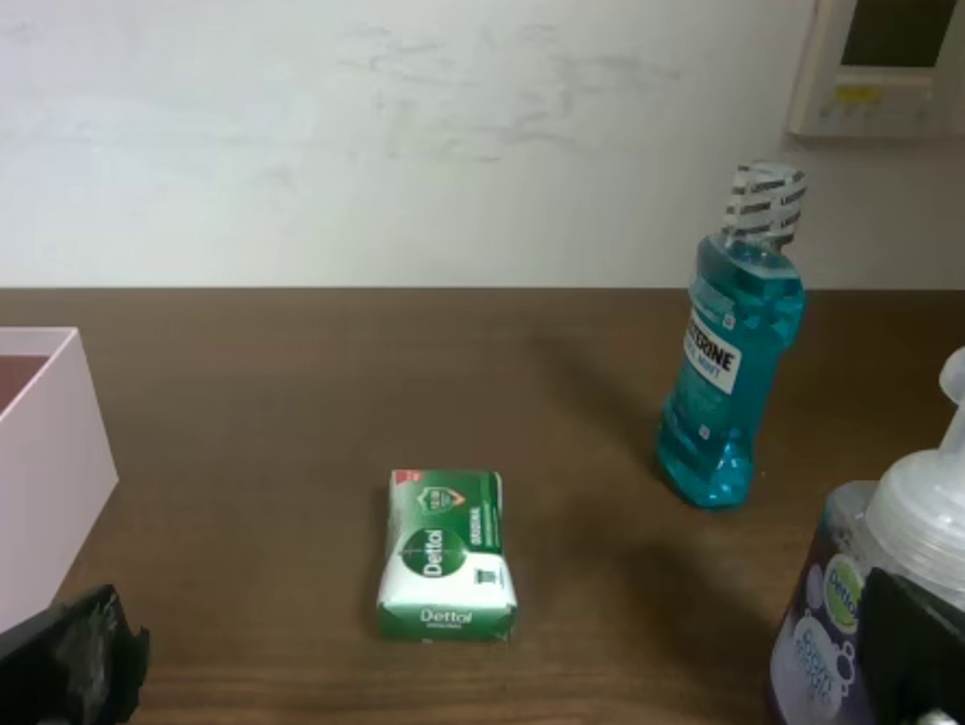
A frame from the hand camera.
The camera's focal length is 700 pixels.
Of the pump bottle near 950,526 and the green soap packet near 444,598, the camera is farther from the green soap packet.
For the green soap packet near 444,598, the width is 5.0 cm.
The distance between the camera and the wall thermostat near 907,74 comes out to 56.8 cm.
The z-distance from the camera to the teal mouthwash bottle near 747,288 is 32.8 cm.
